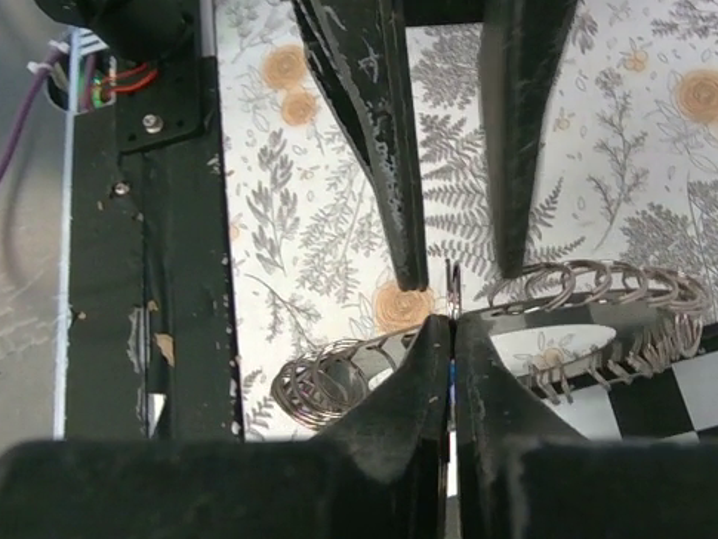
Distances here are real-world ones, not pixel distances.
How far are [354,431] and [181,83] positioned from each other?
47.8 cm

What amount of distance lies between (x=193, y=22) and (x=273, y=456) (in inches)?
21.53

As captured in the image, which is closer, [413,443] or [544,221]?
[413,443]

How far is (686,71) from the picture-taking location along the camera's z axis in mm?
391

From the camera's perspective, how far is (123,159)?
0.513 m

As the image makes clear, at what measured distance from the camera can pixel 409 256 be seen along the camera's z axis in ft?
0.478

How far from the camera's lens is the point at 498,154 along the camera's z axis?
0.143 meters

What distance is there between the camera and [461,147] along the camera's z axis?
42.7cm

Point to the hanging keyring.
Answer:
(595, 285)

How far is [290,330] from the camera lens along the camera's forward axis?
426mm

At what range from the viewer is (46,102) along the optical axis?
56.2 cm

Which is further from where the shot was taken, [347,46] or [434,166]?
[434,166]

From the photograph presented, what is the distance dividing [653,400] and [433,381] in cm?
27.0

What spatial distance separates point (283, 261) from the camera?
445mm

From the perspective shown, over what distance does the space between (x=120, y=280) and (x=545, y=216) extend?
0.297 m

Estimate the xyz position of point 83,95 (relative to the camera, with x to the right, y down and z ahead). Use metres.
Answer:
(-0.219, -0.141, 0.551)

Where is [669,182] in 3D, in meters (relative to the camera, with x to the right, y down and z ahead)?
(0.193, -0.054, 0.373)

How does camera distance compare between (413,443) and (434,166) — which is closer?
(413,443)
